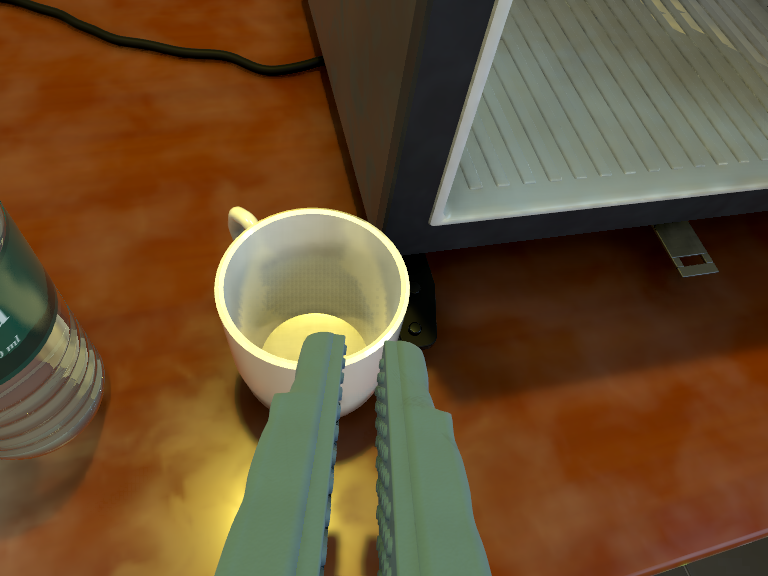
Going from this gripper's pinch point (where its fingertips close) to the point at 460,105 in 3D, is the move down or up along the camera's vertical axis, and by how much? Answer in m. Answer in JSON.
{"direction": "up", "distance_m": 0.097}

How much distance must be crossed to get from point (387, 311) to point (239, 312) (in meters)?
0.070

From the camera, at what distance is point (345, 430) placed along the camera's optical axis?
11.65 inches

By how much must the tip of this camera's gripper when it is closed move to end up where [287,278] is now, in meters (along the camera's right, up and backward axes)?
(-0.043, 0.026, -0.131)

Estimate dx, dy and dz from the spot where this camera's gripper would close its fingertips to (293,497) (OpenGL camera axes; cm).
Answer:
(-0.8, -1.2, 7.2)

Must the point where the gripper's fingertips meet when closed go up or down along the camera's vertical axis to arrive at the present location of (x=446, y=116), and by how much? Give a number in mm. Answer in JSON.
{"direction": "up", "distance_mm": 93}

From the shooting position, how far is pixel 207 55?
0.425m

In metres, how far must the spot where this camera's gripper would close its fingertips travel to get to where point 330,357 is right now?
0.020

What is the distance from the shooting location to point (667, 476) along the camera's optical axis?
0.304m

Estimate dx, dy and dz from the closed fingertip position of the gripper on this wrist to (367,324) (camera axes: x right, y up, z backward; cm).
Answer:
(-0.2, 0.2, -14.4)

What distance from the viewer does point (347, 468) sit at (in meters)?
0.286

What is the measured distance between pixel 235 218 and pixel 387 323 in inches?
3.44

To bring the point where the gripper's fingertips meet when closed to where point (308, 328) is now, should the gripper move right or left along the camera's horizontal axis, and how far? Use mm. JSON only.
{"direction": "left", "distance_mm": 34}

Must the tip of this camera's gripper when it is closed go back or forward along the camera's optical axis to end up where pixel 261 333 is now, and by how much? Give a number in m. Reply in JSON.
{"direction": "forward", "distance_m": 0.139}

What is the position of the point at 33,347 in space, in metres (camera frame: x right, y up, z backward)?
(-0.127, -0.022, -0.212)

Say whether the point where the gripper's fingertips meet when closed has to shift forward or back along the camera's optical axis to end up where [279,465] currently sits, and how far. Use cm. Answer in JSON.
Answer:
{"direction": "back", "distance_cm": 6.5}

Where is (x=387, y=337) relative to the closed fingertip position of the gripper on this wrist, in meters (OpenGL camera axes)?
(0.008, 0.002, -0.065)

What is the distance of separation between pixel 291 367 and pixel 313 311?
0.329 ft

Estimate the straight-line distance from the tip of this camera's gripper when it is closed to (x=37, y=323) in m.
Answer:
0.126

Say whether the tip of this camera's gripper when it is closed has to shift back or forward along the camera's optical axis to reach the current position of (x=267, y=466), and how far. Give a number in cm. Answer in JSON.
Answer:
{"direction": "back", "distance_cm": 6.5}
